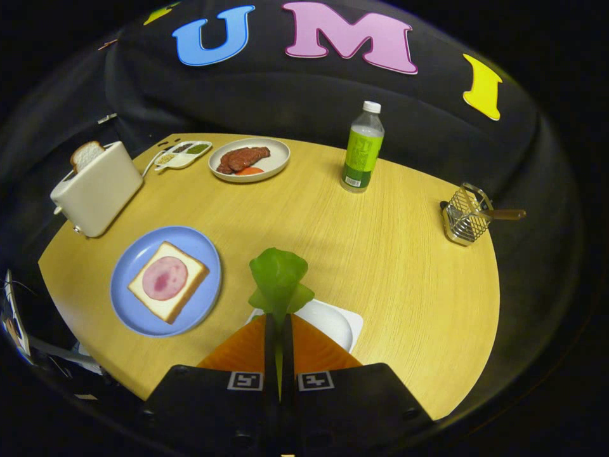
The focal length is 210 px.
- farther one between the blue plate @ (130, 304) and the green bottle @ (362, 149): The green bottle
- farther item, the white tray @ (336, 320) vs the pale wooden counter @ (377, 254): The pale wooden counter
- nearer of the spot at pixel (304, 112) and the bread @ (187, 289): The bread @ (187, 289)
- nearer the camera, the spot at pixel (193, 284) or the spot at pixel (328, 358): The spot at pixel (328, 358)
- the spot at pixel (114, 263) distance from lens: 26.8 centimeters
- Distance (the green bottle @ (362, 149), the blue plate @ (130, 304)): 48.6 centimeters
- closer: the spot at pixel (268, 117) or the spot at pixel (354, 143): The spot at pixel (354, 143)
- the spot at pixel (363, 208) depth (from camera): 39.0 centimeters
